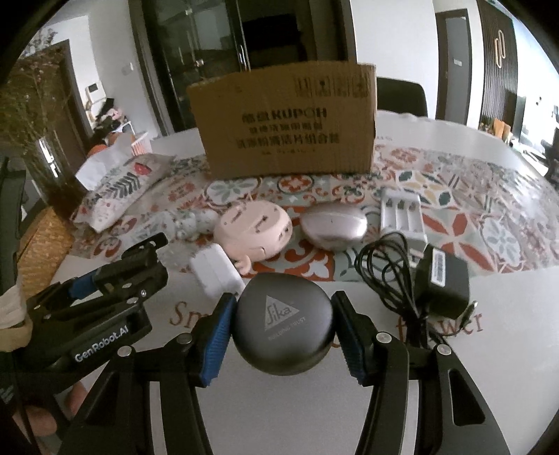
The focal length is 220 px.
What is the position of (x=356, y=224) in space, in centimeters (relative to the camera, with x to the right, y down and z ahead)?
(6.2, -1.4, 17.5)

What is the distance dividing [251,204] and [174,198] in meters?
0.17

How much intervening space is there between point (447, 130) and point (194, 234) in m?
0.66

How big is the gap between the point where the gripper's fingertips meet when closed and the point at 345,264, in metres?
0.07

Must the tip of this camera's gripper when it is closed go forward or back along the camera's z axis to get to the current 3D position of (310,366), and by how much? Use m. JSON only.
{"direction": "back", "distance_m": 0.041}

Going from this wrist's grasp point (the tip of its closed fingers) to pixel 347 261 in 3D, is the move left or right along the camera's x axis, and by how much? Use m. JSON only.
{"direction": "right", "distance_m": 0.055}

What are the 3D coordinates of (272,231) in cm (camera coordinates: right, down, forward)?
(-0.8, -0.8, 17.1)

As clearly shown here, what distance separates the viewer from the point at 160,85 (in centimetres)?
119.2

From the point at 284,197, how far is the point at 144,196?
27.0 cm

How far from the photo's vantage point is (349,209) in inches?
7.30

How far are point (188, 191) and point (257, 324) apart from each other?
27.7cm

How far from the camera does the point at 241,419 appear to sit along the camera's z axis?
0.343ft

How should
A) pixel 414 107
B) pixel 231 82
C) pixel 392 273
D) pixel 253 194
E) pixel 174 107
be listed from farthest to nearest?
pixel 174 107 > pixel 414 107 > pixel 253 194 > pixel 231 82 > pixel 392 273

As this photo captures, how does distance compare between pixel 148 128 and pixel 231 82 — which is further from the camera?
pixel 148 128

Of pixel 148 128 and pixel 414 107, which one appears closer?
pixel 414 107

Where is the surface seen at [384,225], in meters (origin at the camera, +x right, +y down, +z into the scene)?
(0.098, -0.015, 0.193)

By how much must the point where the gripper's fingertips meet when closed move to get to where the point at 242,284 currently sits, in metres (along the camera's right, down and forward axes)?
(-0.028, -0.008, 0.008)

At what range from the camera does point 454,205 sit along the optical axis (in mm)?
209

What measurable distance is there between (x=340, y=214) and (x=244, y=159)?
0.523 ft

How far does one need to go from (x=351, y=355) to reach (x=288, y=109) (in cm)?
23.8

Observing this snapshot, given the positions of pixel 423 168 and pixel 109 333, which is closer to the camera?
pixel 109 333

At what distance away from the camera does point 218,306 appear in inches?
3.92

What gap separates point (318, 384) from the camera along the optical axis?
0.12 meters

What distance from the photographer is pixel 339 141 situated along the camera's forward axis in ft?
0.76

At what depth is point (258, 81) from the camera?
18.6 cm

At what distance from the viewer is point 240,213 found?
191mm

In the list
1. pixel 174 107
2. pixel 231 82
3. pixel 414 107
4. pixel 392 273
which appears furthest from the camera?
pixel 174 107
